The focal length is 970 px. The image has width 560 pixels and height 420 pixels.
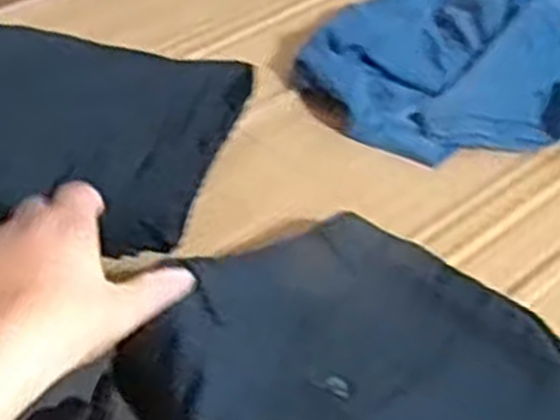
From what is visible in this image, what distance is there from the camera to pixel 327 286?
2.104ft

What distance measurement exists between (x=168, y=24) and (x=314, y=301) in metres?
0.408

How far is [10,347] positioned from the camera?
45.3 cm

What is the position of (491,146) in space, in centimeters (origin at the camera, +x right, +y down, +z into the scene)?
(17.6, -5.3, 81.6)

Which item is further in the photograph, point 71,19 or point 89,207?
point 71,19

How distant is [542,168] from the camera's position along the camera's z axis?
2.614 ft

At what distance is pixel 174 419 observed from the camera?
544mm

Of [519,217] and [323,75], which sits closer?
[519,217]

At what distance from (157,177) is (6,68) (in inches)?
6.69

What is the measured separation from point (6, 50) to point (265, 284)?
0.315m

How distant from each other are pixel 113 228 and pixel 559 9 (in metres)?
0.459

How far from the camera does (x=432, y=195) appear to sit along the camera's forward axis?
2.528ft

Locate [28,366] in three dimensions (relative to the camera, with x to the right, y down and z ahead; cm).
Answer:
(-11.7, 7.3, 45.2)

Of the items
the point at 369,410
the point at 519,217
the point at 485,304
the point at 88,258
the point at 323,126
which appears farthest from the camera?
the point at 323,126

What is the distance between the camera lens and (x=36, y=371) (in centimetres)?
45.4

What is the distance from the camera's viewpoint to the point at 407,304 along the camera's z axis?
638 millimetres

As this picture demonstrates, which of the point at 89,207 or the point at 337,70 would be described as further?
the point at 337,70

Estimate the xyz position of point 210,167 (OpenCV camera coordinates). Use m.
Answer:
(-0.056, -0.034, 0.777)

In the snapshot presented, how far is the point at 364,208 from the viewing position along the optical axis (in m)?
0.758

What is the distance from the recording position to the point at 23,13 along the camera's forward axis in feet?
3.027

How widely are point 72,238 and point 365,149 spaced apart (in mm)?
357

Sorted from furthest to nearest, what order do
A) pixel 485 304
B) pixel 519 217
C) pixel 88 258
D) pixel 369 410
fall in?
pixel 519 217 → pixel 485 304 → pixel 369 410 → pixel 88 258

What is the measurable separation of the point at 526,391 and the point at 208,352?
19.9 cm
